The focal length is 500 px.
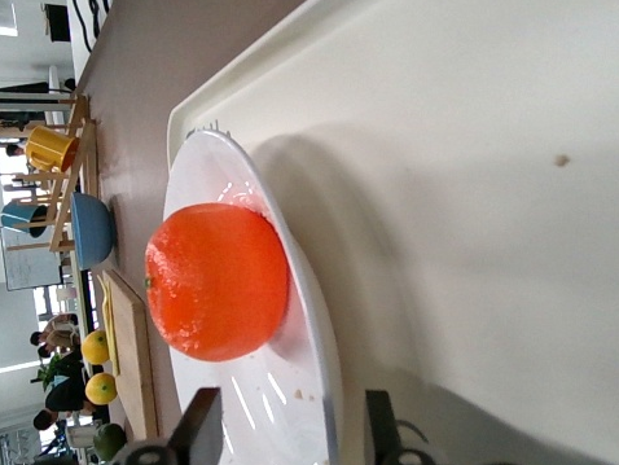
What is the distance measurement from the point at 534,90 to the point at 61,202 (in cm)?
102.4

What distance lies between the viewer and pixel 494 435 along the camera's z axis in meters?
0.136

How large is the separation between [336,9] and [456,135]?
76 mm

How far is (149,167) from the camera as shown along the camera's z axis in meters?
0.522

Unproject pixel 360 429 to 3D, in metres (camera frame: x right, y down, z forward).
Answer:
(0.020, 0.079, 0.198)

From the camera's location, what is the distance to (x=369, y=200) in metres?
0.177

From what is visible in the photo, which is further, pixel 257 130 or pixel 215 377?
pixel 215 377

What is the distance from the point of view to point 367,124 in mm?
175

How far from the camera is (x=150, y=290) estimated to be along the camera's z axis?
0.217 m

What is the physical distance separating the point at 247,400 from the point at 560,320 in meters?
0.199

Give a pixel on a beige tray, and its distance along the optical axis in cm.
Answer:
[531, 117], 11.5 cm

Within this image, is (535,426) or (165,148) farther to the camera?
(165,148)

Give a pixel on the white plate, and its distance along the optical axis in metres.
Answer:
(285, 441), 0.241 metres

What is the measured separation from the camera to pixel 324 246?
210 millimetres

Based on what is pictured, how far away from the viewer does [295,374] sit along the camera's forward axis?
9.18 inches

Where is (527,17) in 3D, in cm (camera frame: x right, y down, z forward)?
(5.0, -5.0, 11.4)

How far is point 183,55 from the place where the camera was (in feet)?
1.205

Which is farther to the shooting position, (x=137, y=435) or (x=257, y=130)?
(x=137, y=435)

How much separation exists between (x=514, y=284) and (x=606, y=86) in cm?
5.0

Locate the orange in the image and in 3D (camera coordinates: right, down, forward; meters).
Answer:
[218,281], at (-0.036, 0.020, 0.202)
